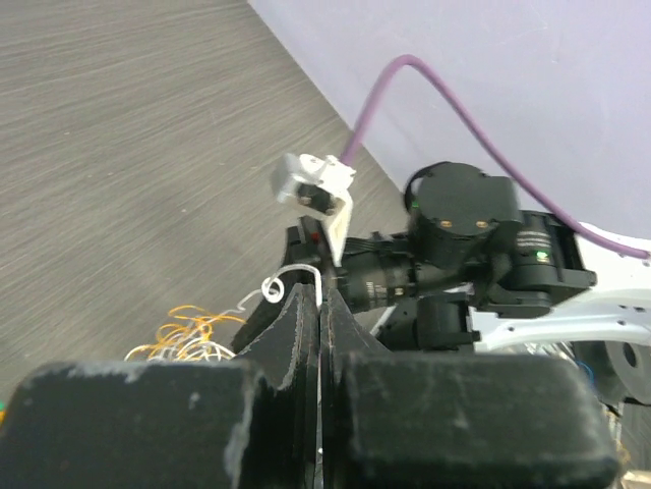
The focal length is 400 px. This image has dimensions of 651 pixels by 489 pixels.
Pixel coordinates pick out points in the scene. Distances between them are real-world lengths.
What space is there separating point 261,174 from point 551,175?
0.467m

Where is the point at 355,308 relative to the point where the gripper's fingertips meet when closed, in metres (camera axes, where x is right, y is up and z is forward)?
(0.026, -0.030, 0.164)

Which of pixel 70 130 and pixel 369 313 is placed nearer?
pixel 70 130

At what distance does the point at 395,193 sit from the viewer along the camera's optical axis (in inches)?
29.38

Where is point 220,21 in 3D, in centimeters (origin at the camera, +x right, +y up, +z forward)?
(-17.7, 37.4, 66.1)

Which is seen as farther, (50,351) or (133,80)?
(133,80)

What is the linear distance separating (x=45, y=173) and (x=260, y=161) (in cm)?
27.1

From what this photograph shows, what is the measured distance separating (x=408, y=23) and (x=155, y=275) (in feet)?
1.778

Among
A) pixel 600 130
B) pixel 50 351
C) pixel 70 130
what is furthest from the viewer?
pixel 600 130

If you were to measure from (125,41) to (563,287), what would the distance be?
60.4 centimetres

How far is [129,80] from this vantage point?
1.715 feet

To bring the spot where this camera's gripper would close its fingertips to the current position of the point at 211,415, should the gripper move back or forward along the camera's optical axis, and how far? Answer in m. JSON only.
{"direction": "back", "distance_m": 0.118}

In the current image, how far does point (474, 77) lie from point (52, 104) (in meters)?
0.587

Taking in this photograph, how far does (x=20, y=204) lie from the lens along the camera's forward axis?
0.400m

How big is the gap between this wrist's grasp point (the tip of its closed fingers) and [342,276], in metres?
0.140

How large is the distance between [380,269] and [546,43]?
47.7 cm

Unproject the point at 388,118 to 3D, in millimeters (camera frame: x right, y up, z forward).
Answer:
(115, 238, 744)

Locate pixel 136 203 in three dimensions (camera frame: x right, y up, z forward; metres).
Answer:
(-0.223, 0.051, 0.466)

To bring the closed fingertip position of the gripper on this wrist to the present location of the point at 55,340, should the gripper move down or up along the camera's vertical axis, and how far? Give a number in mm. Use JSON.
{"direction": "down", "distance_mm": 71}

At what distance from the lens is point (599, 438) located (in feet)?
0.100

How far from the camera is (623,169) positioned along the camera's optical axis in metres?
0.588

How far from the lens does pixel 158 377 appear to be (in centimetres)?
3.3

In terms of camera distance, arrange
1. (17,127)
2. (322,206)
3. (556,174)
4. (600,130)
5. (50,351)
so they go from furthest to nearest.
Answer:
(556,174) > (600,130) > (17,127) > (50,351) > (322,206)

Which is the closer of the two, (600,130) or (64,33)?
(64,33)

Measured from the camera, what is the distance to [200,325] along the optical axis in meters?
0.441

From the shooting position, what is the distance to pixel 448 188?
265 millimetres

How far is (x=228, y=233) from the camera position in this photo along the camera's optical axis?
0.518 m
